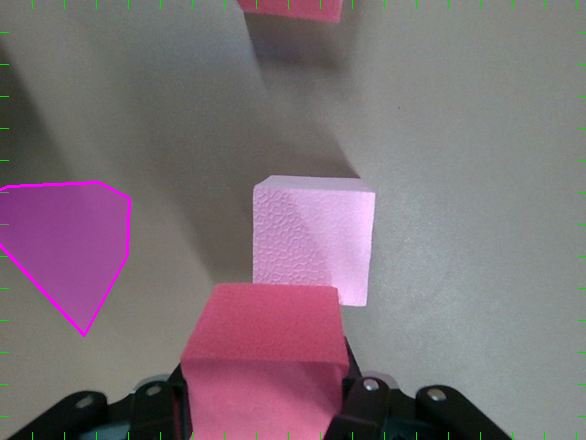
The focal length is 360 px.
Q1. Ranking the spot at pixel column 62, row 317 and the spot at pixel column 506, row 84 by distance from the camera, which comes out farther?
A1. the spot at pixel column 62, row 317

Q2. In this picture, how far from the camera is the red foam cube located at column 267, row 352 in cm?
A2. 12.3 cm

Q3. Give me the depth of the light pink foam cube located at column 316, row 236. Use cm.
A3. 17.7 cm

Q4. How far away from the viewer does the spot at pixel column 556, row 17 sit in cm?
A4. 20.2 cm

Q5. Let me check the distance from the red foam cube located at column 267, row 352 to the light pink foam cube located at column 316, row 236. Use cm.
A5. 6.9 cm

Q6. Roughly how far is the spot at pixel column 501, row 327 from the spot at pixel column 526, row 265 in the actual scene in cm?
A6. 4.7 cm

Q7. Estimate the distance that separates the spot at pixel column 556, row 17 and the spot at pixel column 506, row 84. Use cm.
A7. 4.2 cm

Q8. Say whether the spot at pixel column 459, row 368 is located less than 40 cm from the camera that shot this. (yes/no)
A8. yes

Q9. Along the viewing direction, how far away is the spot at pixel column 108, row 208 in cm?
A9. 24.9 cm

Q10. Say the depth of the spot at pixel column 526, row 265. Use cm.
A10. 23.2 cm

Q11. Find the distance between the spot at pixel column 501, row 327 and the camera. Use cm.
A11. 24.2 cm

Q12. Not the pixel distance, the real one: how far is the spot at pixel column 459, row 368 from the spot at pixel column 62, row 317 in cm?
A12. 29.8 cm

